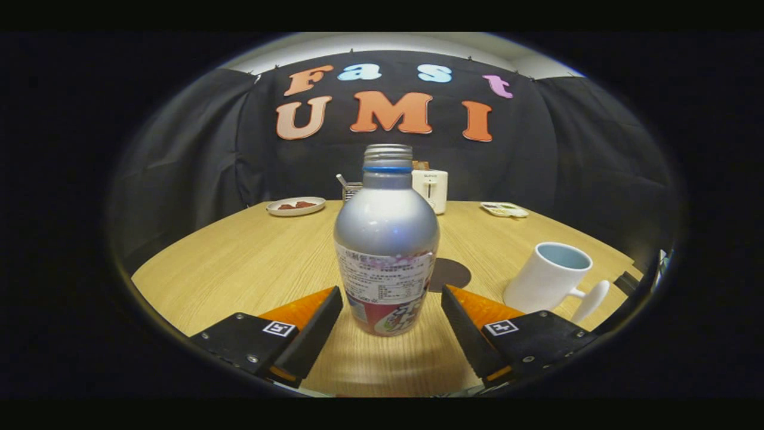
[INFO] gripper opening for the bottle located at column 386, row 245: 6.0 centimetres.
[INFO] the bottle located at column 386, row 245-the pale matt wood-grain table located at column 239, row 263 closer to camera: The bottle.
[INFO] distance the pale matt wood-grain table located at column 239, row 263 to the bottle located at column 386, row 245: 31.6 centimetres.
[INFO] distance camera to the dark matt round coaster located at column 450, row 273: 23.5 centimetres.
